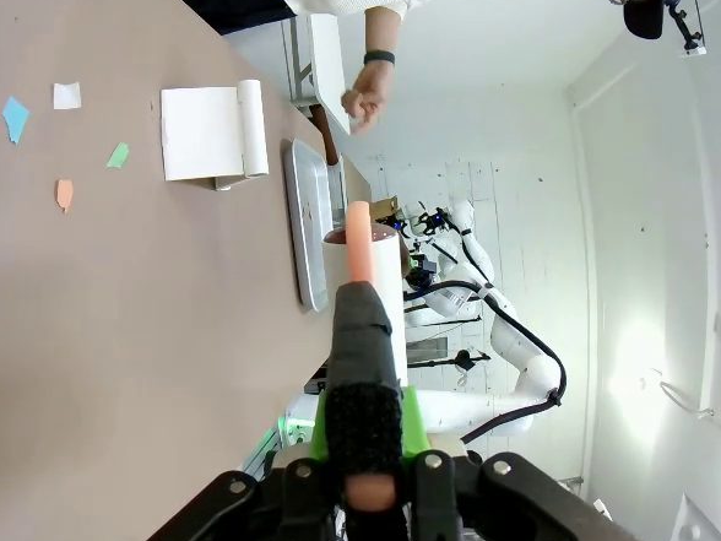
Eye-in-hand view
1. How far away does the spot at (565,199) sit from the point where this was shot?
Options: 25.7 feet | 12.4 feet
12.4 feet
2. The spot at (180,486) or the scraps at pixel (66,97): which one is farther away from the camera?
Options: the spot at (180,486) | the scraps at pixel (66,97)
the spot at (180,486)
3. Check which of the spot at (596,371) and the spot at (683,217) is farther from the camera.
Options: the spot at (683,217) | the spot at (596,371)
the spot at (596,371)
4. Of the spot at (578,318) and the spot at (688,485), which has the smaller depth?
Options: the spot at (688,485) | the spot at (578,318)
the spot at (688,485)
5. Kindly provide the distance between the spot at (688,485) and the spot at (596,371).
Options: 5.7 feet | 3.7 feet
5.7 feet
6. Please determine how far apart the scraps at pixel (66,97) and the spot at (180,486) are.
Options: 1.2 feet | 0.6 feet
1.2 feet
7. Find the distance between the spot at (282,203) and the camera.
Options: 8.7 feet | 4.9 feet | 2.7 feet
2.7 feet
